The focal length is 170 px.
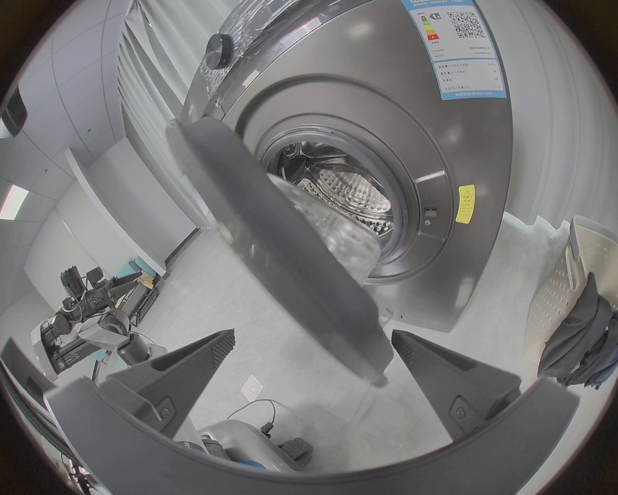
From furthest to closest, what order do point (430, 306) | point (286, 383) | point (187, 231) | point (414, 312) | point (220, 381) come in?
point (187, 231)
point (220, 381)
point (286, 383)
point (414, 312)
point (430, 306)

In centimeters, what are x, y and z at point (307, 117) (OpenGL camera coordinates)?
(-0.2, 17.1, -18.8)

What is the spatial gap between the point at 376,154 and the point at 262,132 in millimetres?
187

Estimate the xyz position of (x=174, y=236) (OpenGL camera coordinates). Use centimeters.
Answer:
(-214.8, 16.8, -224.4)

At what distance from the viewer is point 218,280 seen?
1293 mm

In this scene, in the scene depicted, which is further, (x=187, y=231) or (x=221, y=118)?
(x=187, y=231)

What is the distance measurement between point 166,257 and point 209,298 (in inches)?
74.85

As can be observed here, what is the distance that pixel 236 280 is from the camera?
3.868ft

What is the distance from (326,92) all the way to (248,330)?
943mm

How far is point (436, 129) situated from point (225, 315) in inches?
46.92

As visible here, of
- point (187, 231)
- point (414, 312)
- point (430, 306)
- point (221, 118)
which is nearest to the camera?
point (221, 118)

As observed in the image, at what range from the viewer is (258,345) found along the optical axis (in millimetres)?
696

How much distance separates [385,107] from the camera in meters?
0.130

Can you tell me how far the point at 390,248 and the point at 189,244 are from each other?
9.686ft

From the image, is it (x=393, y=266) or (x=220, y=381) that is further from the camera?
(x=220, y=381)

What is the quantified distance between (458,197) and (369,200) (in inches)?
16.20

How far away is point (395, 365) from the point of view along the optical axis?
0.416 meters

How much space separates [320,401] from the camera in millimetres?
429

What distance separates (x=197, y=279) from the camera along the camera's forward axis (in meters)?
1.491

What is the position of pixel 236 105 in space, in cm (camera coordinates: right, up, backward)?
(-11.6, 22.6, -20.6)

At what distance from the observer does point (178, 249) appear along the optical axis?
2.385m

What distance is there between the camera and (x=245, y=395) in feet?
1.734

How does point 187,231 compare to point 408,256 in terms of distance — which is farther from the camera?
point 187,231
